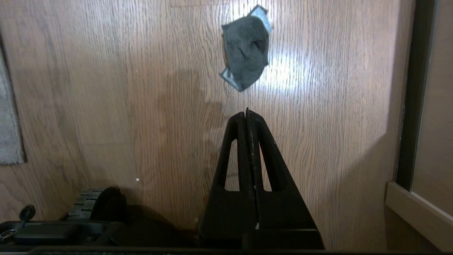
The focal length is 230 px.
| max dimension of the cloth seen at column 246, row 53 | 151 millimeters. |
| the cloth seen at column 246, row 53 span across | 97 millimeters. |
